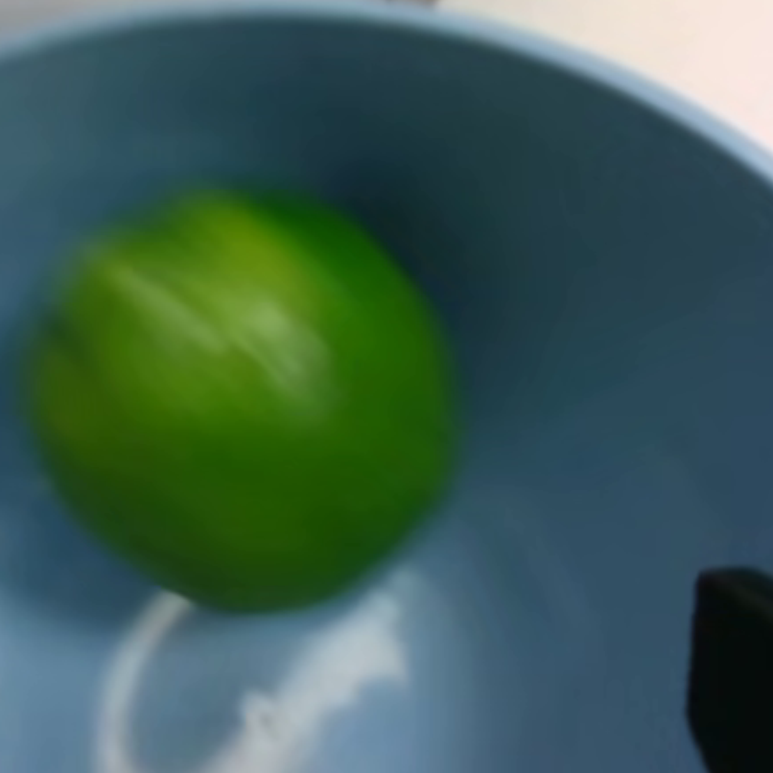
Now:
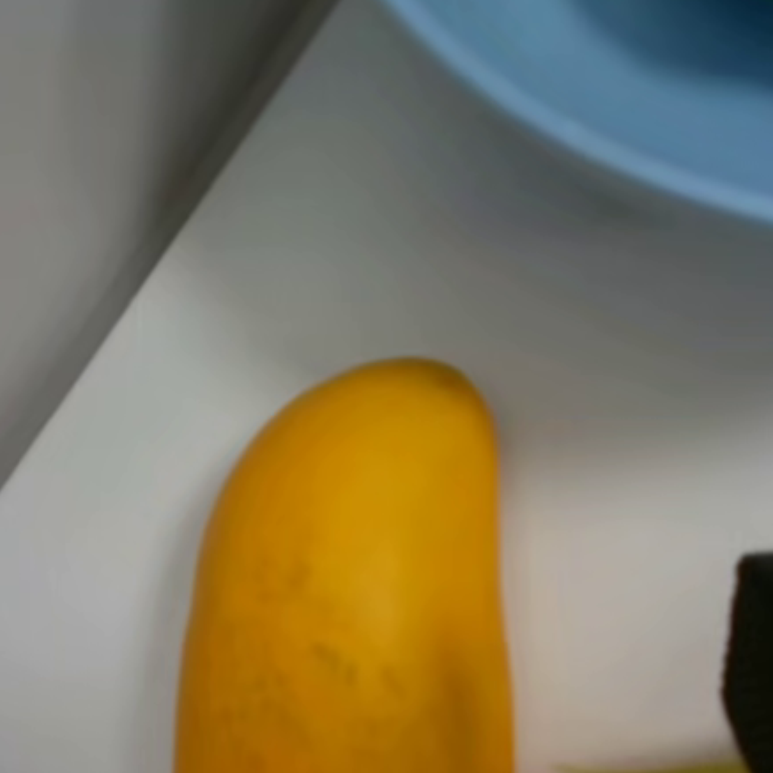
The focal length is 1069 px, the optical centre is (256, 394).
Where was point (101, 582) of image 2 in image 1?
out of view
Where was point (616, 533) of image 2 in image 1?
out of view
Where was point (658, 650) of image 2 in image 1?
out of view
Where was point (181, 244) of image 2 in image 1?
out of view
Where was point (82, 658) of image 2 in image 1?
out of view
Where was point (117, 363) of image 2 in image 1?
out of view
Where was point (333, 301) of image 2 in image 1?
out of view
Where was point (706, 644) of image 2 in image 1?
out of view
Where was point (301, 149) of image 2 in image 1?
out of view
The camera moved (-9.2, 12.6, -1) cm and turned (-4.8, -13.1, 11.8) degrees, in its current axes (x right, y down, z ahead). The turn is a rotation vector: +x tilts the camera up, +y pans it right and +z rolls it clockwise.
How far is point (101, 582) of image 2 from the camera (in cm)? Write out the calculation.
Match in image 1: out of view, so can't triangulate
Estimated depth ≈ 26.3 cm
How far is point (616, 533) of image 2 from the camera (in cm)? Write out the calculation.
Match in image 1: out of view, so can't triangulate
Estimated depth ≈ 22.4 cm
